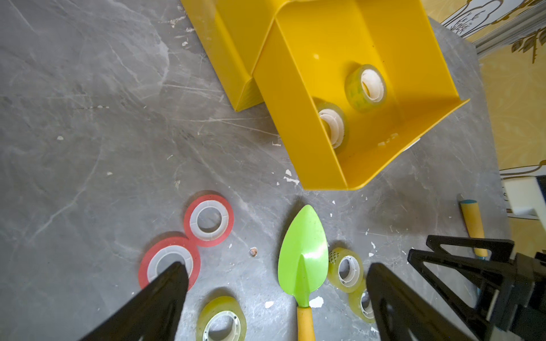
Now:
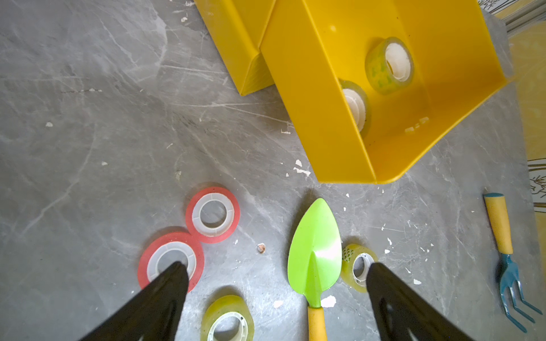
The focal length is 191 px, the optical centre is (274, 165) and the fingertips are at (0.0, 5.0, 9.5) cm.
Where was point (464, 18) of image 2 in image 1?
[426, 50]
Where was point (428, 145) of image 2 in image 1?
[389, 159]
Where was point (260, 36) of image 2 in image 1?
[252, 65]
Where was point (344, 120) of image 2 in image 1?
[320, 138]
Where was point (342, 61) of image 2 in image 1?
[324, 85]
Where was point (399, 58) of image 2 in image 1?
[374, 82]
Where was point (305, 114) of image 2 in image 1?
[291, 130]
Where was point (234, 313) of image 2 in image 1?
[228, 312]
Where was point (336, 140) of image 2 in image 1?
[316, 154]
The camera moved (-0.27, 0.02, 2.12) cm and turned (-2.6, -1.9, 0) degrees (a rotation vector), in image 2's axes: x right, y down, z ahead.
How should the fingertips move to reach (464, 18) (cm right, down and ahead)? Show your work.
Same point in image 1: (426, 50)
Lens distortion: small
Without the rotation = (426, 50) rotated by (2.6, 1.9, 0) degrees = (441, 34)
Disparity in x = 441 - 464 = -23 px
Pixels from centre = 441 - 274 = 167 px
Depth = (focal length * move right - pixels from centre * move ahead) / disparity = (191 * (-0.27) - 167 * 2.12) / (-23) = (-51.57 - 354.04) / (-23) = -405.61 / (-23) = 17.6 cm
Right of the camera: about 17.7 cm
Down from the camera: about -12.7 cm
Offset = (right, down, depth) - fingertips = (17.7, -12.7, 17.6) - (0.0, 5.0, 9.5) = (17.7, -17.7, 8.1) cm
Is that point where the fingertips would close? no
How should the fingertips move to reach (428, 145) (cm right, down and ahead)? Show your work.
Same point in image 1: (389, 159)
Lens distortion: small
Without the rotation = (389, 159) rotated by (2.6, 1.9, 0) degrees = (398, 150)
Disparity in x = 398 - 428 = -30 px
Pixels from centre = 398 - 274 = 124 px
Depth = (focal length * move right - pixels from centre * move ahead) / disparity = (191 * (-0.27) - 124 * 2.12) / (-30) = (-51.57 - 262.88) / (-30) = -314.45 / (-30) = 10.5 cm
Right of the camera = (x - centre x) * depth / focal length = (428 - 274) * 10.5 / 191 = 8.5 cm
Down from the camera = (y - centre y) * depth / focal length = (145 - 165) * 10.5 / 191 = -1.1 cm
Offset = (right, down, depth) - fingertips = (8.5, -1.1, 10.5) - (0.0, 5.0, 9.5) = (8.5, -6.1, 1.0) cm
Is that point where the fingertips would close? no
